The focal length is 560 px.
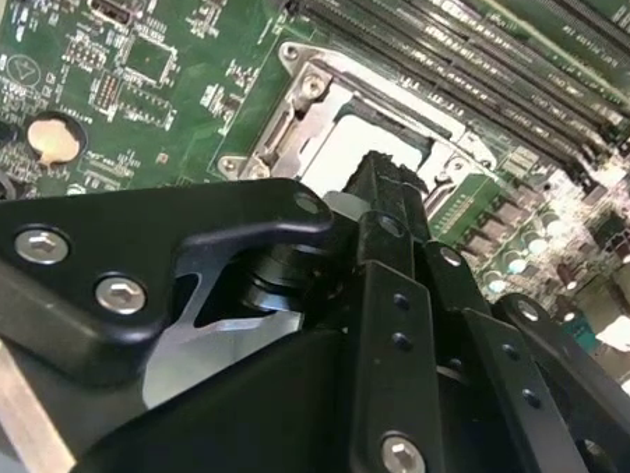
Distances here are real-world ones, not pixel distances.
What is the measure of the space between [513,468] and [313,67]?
0.544ft

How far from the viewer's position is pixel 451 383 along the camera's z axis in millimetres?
90

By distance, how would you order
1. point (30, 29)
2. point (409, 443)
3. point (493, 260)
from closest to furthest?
1. point (409, 443)
2. point (30, 29)
3. point (493, 260)

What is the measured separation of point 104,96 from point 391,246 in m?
0.16

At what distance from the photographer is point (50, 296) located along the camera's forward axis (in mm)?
67

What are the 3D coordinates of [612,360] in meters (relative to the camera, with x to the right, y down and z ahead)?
(0.150, 0.063, 0.271)

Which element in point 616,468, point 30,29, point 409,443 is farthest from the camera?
point 30,29

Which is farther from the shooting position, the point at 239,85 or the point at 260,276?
the point at 239,85

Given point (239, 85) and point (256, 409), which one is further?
point (239, 85)

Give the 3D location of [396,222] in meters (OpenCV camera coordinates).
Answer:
(0.018, -0.003, 0.124)

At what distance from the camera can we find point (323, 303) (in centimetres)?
11.0

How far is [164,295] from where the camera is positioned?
75mm

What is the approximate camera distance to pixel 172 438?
61 millimetres

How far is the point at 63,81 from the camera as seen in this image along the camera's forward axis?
218 mm

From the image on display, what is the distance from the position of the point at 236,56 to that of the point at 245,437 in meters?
0.17

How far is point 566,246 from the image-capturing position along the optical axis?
0.26 meters

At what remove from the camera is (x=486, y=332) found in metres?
0.09

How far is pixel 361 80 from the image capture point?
0.21 metres

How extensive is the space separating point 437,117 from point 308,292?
0.13 metres

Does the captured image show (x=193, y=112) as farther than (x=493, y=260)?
No

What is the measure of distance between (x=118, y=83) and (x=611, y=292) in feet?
0.79

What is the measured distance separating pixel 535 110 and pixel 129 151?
16.7 cm

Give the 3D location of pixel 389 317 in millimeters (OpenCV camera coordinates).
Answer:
(12, 13, 86)
